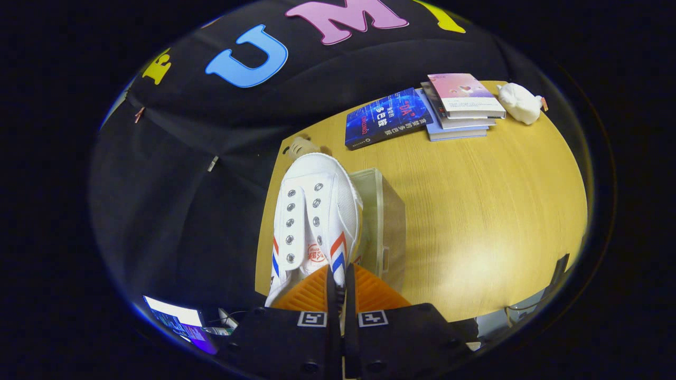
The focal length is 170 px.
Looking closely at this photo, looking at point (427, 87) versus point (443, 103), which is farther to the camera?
point (427, 87)

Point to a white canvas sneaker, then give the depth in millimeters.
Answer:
[316, 216], 147 millimeters

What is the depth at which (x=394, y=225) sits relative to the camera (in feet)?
0.850

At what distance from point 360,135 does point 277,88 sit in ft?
1.639

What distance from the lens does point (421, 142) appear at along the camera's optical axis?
42.0 cm

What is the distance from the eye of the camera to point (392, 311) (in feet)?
0.214

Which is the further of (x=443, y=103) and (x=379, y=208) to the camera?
(x=443, y=103)

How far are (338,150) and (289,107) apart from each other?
41.9 centimetres

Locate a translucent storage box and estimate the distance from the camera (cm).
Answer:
(385, 222), 21.7 cm

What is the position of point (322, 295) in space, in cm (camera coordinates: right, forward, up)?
(-1.2, 9.3, -7.2)

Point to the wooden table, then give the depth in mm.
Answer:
[486, 210], 265 mm

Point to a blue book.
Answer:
(386, 117)

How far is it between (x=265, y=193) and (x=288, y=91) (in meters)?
0.799

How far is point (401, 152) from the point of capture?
44.2cm

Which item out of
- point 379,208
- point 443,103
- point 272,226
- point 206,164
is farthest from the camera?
point 206,164

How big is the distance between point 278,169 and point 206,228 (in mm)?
591

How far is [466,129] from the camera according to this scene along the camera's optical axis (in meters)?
0.318

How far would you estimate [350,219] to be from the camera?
148 mm

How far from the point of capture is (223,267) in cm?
75.5

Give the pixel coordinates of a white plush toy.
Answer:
[520, 103]

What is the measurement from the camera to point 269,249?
1.912ft

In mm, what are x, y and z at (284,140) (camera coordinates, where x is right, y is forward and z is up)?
(-328, 896, 368)
